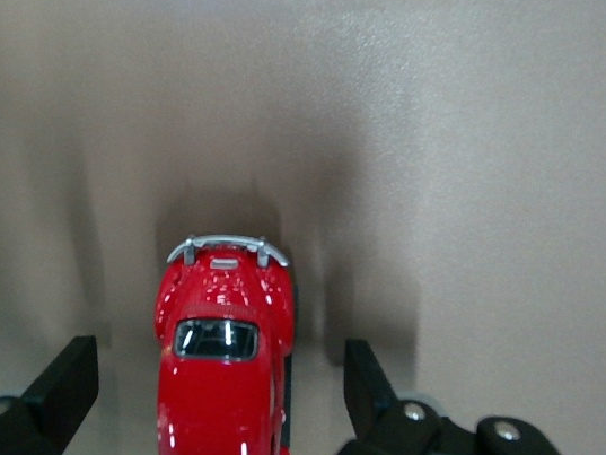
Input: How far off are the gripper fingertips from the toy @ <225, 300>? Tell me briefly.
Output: The distance from the fingertips to the toy @ <225, 300> is 5.1 centimetres.
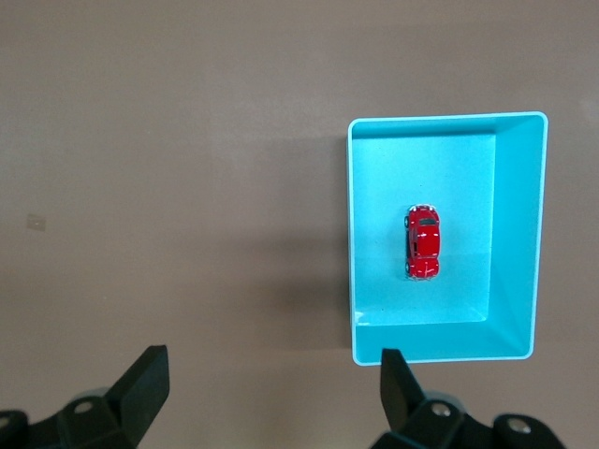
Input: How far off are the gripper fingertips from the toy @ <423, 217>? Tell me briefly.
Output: The distance from the fingertips to the toy @ <423, 217> is 40.3 centimetres.
